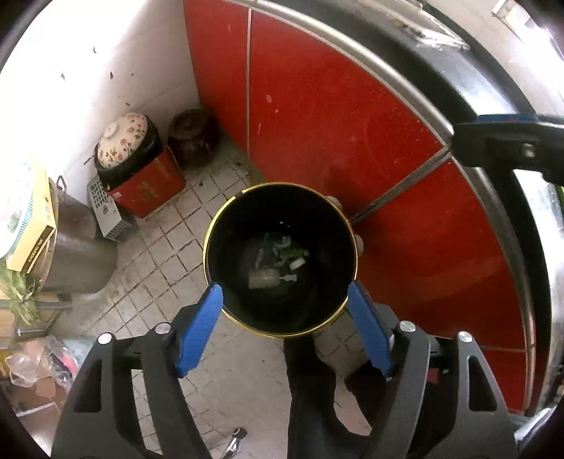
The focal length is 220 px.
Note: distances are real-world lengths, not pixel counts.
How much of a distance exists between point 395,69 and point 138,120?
2.451 feet

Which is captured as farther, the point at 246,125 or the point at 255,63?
the point at 246,125

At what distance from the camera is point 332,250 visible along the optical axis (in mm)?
435

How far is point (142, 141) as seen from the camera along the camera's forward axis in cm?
54.7

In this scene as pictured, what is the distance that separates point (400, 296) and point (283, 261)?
1.010 feet

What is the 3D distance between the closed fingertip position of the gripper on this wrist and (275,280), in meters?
0.409

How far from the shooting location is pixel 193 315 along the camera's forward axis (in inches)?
3.25

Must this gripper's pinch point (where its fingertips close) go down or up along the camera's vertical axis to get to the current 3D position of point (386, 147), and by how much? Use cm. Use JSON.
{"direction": "up", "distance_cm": 14.7}

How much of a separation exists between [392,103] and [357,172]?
0.154m

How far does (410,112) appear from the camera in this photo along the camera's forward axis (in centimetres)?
18.6

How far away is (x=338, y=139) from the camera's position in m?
0.330

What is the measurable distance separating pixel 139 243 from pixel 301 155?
2.476 ft

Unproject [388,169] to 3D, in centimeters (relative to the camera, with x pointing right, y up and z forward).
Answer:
(15.4, 8.7, 27.7)

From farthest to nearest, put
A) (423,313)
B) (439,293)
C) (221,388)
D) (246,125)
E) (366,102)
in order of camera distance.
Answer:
(221,388), (246,125), (423,313), (439,293), (366,102)

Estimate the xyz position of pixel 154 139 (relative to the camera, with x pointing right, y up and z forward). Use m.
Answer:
(-0.423, 0.300, 0.581)

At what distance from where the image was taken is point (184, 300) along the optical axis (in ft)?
2.456

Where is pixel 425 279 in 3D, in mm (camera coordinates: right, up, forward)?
(271, -93, 337)

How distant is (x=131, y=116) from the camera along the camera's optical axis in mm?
540

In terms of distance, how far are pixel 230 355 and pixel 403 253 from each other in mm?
700

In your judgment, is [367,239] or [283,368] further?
[283,368]

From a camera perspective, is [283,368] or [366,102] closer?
[366,102]

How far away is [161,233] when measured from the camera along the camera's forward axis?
80.3 centimetres

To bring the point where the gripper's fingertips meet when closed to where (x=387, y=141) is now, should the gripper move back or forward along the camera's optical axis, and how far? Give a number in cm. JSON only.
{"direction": "forward", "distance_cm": 11.6}

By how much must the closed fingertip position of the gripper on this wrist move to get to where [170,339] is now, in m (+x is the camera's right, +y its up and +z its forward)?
(-0.043, -0.007, -0.063)

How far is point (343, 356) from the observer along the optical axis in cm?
75.5

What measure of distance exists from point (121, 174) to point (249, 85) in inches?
19.29

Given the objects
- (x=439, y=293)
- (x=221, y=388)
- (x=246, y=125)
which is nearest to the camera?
(x=439, y=293)
